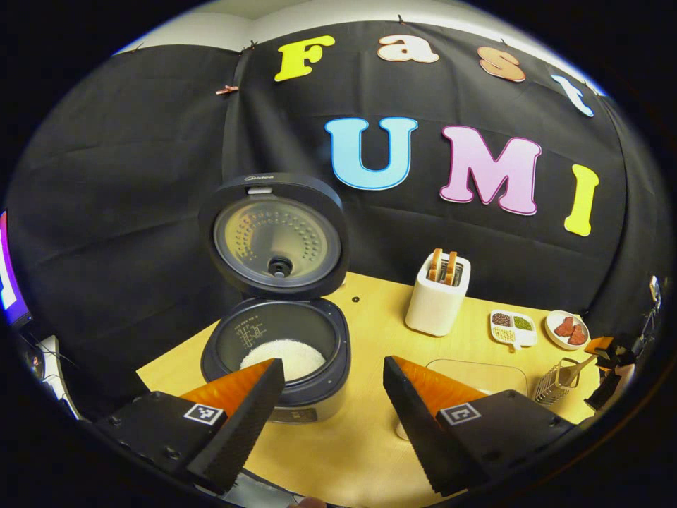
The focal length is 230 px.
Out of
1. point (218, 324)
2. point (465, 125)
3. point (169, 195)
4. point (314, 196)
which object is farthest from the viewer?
point (169, 195)

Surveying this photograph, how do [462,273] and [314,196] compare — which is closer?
[314,196]

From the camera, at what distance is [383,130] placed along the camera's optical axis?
0.66 m

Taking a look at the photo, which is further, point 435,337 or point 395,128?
point 395,128

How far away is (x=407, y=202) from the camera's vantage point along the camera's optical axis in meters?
0.72

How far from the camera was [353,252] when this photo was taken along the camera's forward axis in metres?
0.86

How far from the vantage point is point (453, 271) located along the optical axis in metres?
0.48

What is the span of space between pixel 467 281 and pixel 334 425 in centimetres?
44.3

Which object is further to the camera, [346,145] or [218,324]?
[346,145]

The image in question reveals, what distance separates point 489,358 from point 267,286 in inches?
21.27

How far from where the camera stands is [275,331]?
1.366 feet

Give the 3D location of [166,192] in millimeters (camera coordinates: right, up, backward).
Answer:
(-678, 282, -665)

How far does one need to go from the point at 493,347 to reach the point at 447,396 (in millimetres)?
526

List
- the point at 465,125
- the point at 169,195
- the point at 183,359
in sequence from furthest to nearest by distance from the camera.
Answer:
the point at 169,195, the point at 465,125, the point at 183,359

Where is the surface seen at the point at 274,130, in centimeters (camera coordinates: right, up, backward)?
(-26.8, 59.6, -79.8)

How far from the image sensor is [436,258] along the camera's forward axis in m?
0.50

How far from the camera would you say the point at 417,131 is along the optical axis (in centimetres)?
61.6

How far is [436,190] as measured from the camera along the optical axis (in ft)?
2.19

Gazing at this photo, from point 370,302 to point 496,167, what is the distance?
0.65m

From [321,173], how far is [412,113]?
1.392ft

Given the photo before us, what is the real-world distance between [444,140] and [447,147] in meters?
0.03

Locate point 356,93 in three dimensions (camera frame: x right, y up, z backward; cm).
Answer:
(7.0, 67.5, -63.0)

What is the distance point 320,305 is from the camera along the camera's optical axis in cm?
40.3
